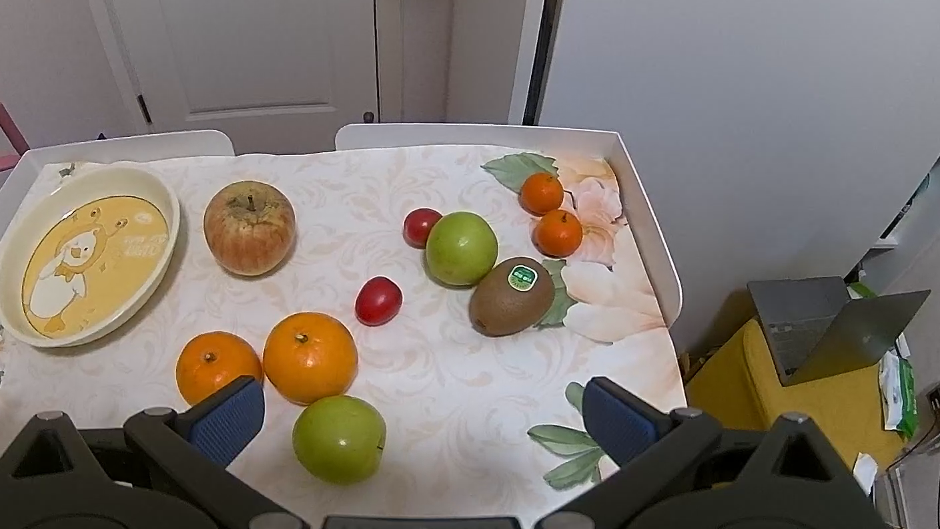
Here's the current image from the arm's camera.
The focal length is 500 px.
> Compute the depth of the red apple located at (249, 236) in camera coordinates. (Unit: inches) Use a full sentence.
The range from the camera to the red apple located at (249, 236) is 13.4 inches.
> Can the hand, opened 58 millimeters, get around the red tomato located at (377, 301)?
Yes
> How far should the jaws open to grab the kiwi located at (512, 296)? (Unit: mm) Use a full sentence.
From the image, the width of the kiwi located at (512, 296) is estimated at 65 millimeters.
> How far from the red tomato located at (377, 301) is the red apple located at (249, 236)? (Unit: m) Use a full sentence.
Between the red apple located at (249, 236) and the red tomato located at (377, 301), the distance is 0.103 meters.
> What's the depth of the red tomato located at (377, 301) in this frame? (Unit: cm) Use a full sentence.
The red tomato located at (377, 301) sits 34.7 centimeters from the camera.
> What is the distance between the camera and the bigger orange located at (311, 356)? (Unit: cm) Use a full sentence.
The distance from the camera to the bigger orange located at (311, 356) is 29.3 centimeters.
